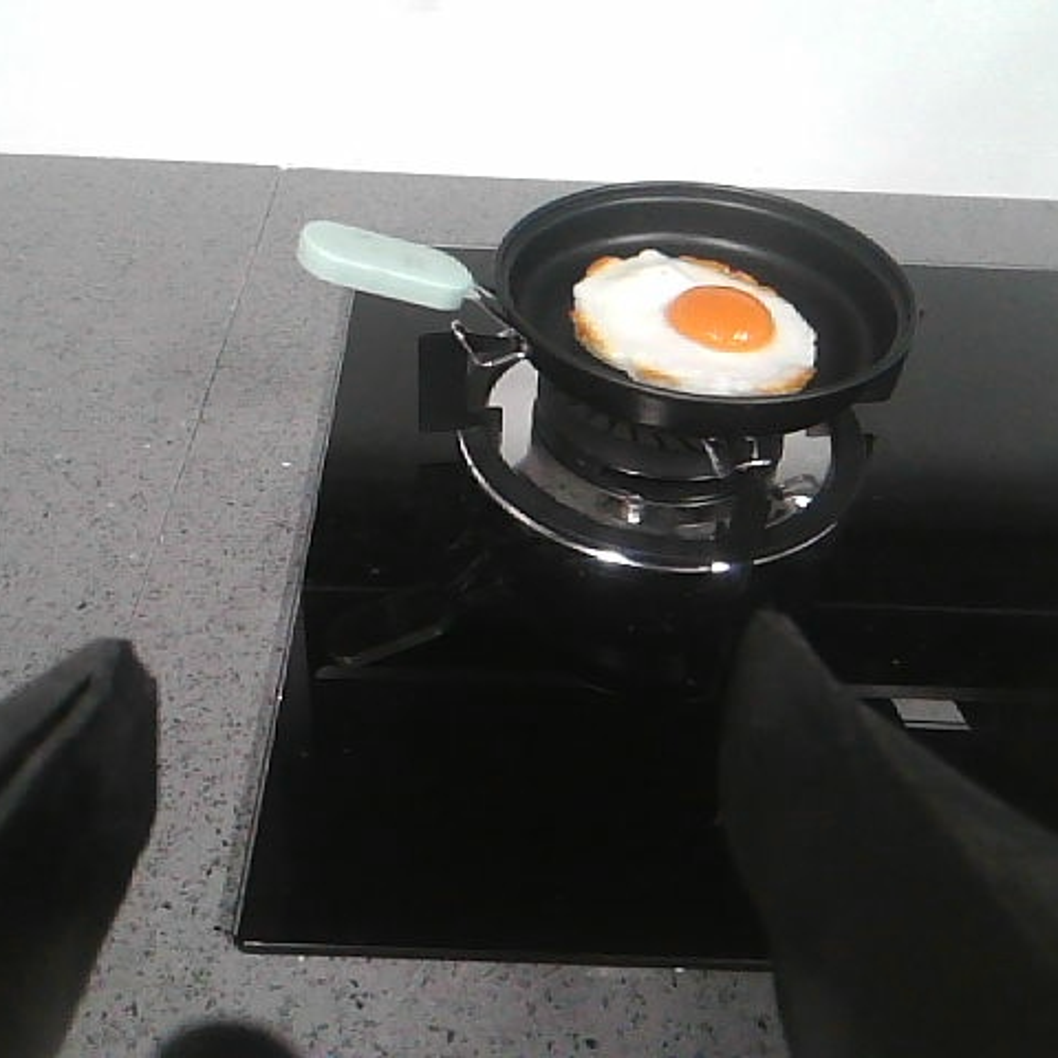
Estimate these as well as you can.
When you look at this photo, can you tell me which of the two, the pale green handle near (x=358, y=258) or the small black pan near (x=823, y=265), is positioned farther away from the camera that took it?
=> the small black pan
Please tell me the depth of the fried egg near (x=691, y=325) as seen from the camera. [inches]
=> around 16.6in
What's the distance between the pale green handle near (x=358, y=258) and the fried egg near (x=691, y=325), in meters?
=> around 0.133m
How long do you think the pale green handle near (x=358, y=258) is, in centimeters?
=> around 6.6cm
